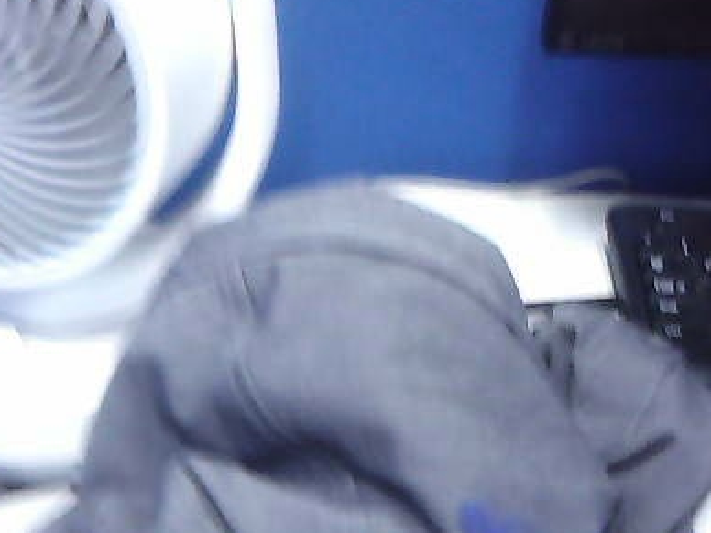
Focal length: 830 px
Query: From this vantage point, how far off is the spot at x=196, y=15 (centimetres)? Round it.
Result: approx. 36 centimetres
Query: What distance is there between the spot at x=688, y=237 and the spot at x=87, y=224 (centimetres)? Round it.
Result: approx. 32 centimetres
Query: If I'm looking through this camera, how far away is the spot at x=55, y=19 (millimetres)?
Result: approx. 327 millimetres
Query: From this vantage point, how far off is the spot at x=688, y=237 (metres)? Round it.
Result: approx. 0.48 metres
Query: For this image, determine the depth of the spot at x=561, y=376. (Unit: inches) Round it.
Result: approx. 12 inches
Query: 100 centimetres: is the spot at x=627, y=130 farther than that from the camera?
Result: no
